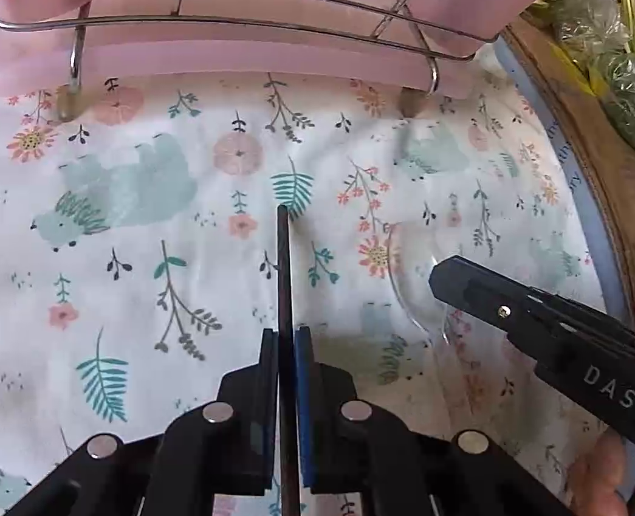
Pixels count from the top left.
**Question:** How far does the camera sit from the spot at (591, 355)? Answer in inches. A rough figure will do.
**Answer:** 4 inches.

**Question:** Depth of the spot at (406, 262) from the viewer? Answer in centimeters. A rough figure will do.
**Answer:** 17 centimeters.

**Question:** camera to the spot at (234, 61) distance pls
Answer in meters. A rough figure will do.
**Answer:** 0.14 meters.

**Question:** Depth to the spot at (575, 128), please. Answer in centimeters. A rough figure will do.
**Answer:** 28 centimeters.

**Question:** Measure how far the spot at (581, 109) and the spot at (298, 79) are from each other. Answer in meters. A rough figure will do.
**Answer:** 0.33 meters.

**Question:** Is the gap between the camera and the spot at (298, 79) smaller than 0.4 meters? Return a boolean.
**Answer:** True

